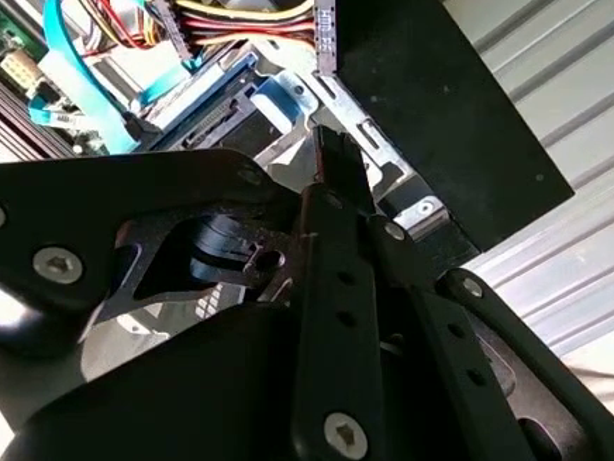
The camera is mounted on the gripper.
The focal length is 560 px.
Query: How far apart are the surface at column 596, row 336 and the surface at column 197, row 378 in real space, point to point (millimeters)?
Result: approx. 449 mm
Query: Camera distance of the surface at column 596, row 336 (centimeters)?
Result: approx. 44.6 cm
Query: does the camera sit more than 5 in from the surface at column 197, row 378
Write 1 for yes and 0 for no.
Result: 0
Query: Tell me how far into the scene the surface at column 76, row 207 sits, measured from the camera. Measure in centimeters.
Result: approx. 8.7 cm
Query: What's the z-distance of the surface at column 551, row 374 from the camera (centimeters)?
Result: approx. 10.6 cm
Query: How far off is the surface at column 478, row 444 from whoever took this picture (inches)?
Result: approx. 2.9 in
